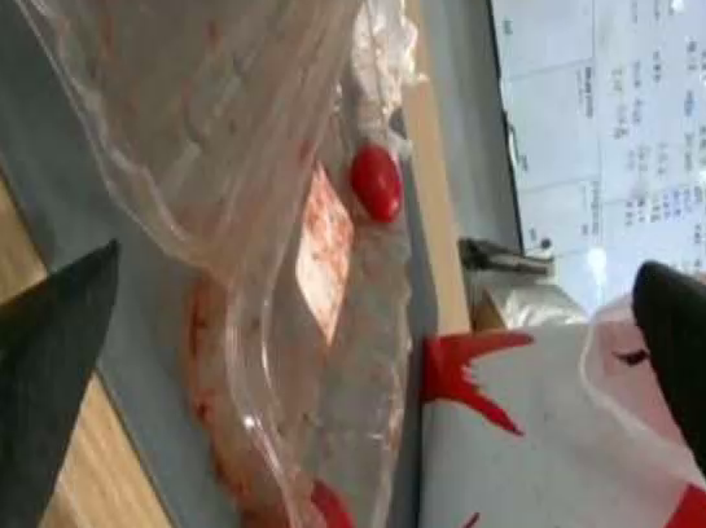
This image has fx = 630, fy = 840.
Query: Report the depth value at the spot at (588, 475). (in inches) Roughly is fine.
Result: 14 in
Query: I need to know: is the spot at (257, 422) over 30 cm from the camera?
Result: No
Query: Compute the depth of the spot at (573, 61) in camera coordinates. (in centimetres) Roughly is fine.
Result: 279 cm
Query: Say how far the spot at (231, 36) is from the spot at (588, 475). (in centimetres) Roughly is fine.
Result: 27 cm
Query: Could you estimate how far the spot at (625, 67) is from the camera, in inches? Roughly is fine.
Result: 106 in
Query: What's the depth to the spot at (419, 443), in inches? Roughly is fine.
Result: 18 in
